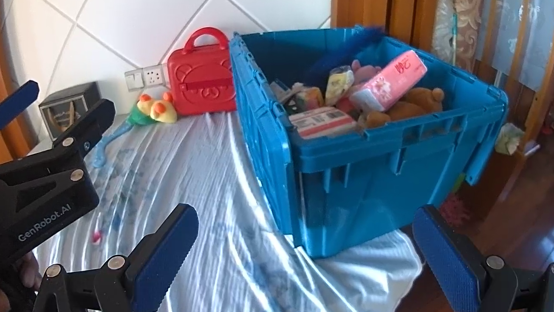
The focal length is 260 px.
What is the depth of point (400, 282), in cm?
38.7
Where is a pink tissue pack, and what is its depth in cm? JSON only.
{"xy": [390, 81], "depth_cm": 37.3}
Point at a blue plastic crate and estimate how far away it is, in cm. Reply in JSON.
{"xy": [353, 174], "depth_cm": 29.7}
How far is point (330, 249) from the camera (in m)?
0.414
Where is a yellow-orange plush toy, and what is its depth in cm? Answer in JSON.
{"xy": [155, 106], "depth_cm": 77.0}
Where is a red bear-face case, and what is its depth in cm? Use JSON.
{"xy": [202, 81], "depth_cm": 77.5}
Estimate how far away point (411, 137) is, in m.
0.291
